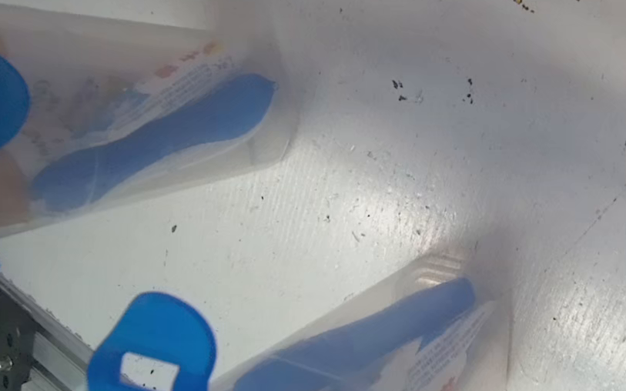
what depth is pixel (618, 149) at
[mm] About 177 millimeters
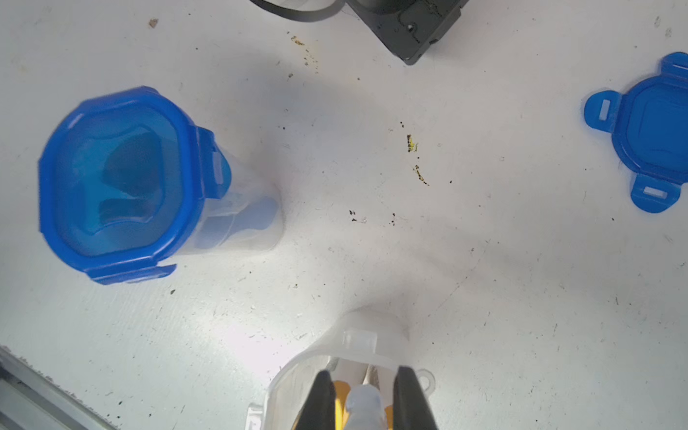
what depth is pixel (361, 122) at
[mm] About 298 millimeters
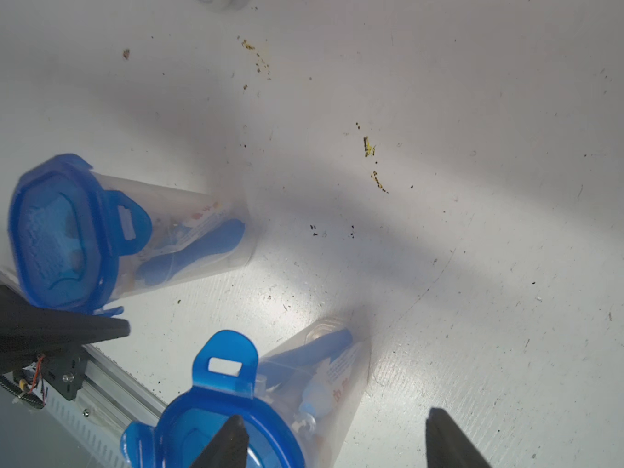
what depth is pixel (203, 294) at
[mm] About 317 millimeters
